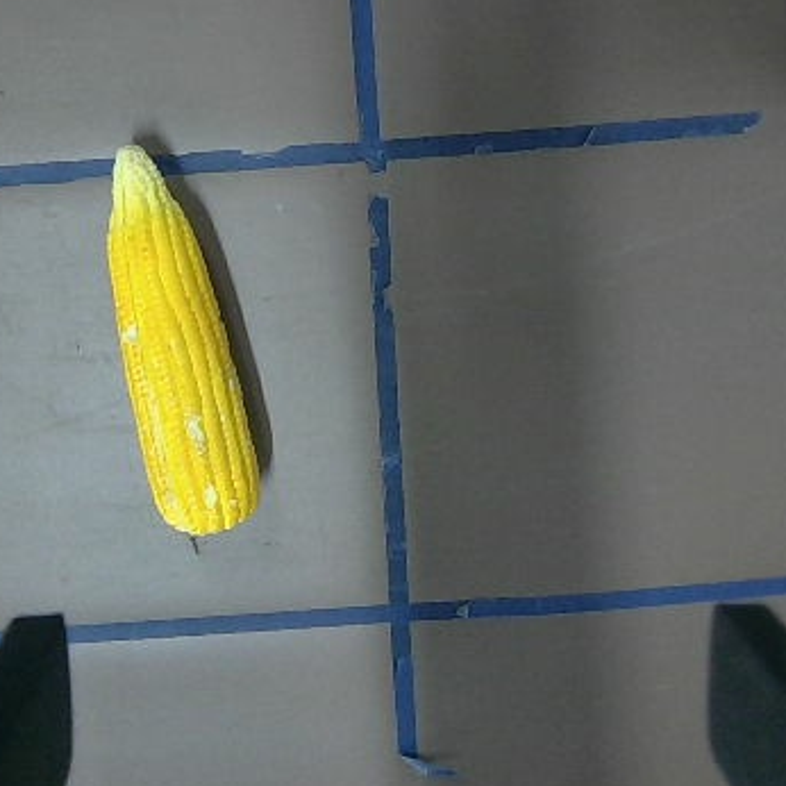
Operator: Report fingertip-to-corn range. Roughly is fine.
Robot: Approximately 342 mm.
